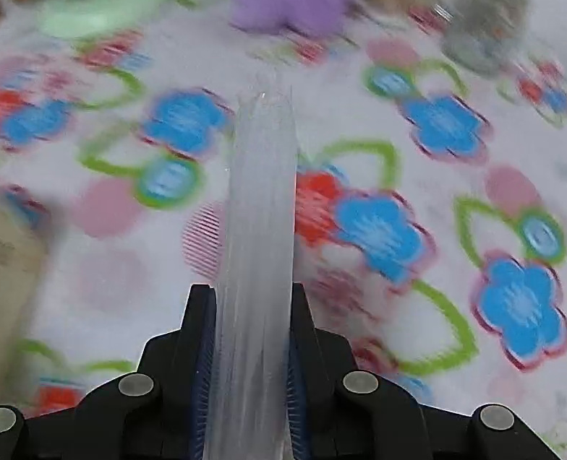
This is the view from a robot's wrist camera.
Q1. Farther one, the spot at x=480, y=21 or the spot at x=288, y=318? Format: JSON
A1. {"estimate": "spot at x=480, y=21"}

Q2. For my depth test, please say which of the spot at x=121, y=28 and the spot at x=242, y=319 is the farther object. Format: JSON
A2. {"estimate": "spot at x=121, y=28"}

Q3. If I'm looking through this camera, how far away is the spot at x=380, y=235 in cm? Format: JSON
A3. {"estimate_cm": 29.9}

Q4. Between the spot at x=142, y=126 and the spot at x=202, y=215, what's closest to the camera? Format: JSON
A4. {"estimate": "spot at x=202, y=215"}

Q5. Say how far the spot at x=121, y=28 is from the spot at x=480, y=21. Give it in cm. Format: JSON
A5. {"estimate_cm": 38.4}

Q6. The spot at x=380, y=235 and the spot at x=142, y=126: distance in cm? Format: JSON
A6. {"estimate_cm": 20.7}

